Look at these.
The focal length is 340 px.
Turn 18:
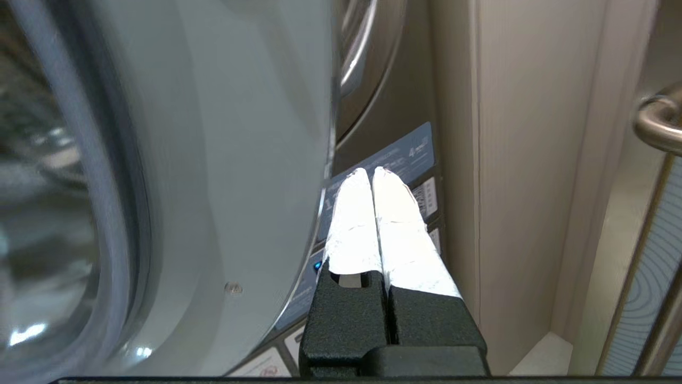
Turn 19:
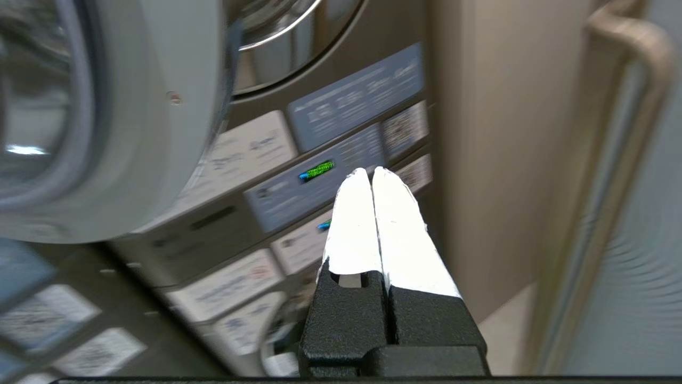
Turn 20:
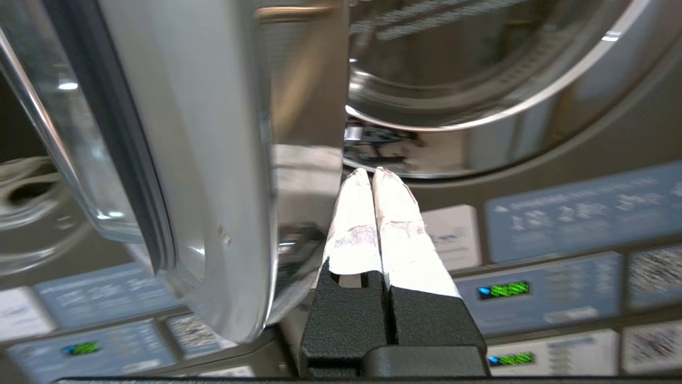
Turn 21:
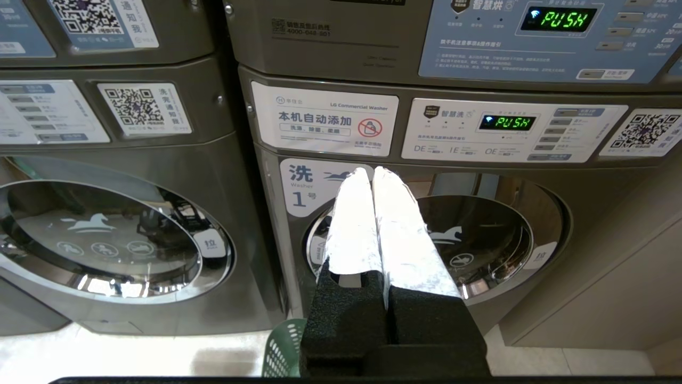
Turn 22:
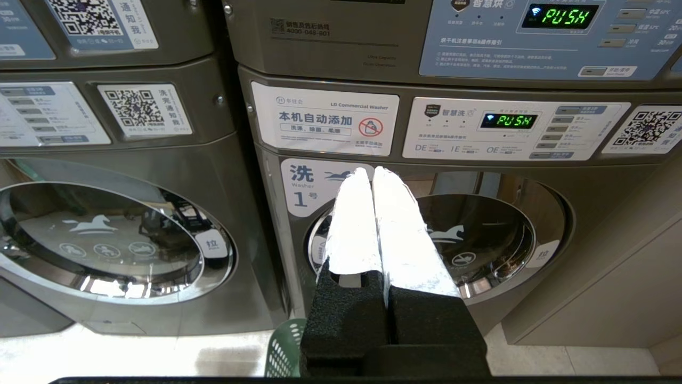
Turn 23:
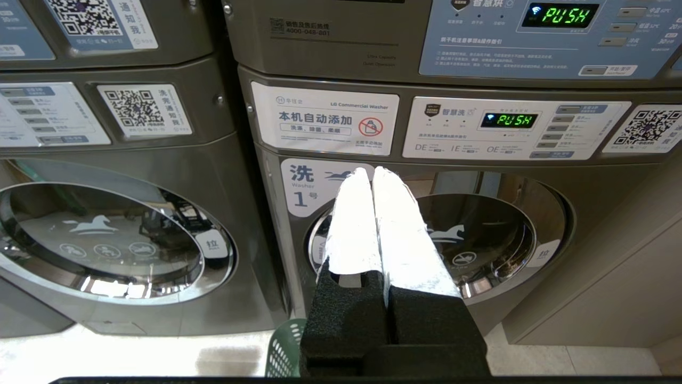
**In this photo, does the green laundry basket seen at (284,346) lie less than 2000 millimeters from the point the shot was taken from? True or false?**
True.

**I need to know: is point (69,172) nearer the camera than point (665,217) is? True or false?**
True.

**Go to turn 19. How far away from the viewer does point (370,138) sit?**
It's roughly 703 millimeters from the lens.

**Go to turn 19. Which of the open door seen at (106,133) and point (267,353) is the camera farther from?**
Point (267,353) is more distant.

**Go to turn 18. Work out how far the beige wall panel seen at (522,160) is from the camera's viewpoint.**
That's 875 millimeters.

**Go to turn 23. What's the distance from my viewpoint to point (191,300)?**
That's 951 millimeters.

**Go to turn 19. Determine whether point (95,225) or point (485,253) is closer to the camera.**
Point (95,225), by the look of it.

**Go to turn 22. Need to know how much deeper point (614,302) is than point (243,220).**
Approximately 234 millimeters.

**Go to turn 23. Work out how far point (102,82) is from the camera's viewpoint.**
Approximately 450 millimeters.

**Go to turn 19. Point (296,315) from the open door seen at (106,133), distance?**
About 693 millimeters, straight-line.

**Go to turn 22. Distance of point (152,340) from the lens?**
The camera is 1187 millimeters from point (152,340).

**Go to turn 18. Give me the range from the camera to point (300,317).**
606 millimeters from the camera.

